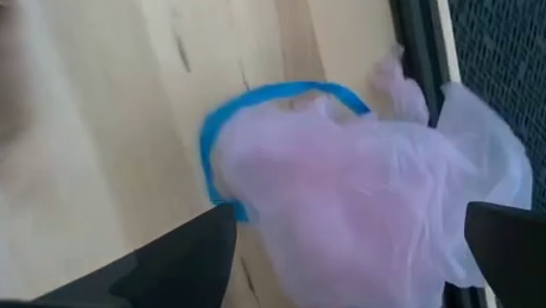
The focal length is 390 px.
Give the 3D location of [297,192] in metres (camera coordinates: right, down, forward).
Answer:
(0.012, 0.019, 0.188)

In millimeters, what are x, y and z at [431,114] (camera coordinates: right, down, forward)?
(104, -26, 242)

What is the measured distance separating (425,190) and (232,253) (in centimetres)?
11.4

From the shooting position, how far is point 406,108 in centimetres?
24.0

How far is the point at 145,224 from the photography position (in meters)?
0.22

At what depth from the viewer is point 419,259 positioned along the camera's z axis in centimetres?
18.2

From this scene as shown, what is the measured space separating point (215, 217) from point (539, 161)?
58.5cm

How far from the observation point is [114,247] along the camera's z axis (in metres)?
0.21

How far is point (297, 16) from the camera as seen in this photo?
21.9cm

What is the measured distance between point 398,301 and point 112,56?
0.19 metres

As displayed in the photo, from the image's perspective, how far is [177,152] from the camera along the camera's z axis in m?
0.21

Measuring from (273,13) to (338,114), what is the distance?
0.07 meters

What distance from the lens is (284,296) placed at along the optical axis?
0.26 m

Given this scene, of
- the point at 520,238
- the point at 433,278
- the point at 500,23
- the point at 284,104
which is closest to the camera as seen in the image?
the point at 520,238

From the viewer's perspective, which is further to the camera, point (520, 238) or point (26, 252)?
point (26, 252)

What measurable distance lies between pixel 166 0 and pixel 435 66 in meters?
0.16

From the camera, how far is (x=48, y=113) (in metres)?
0.20

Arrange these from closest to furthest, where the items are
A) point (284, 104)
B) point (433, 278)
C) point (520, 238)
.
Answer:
point (520, 238) → point (433, 278) → point (284, 104)

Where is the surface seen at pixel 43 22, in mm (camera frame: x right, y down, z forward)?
(-108, -62, 192)

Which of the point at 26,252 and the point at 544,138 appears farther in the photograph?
the point at 544,138

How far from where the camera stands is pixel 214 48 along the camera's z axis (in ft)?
0.69

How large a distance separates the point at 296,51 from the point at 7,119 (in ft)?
0.48
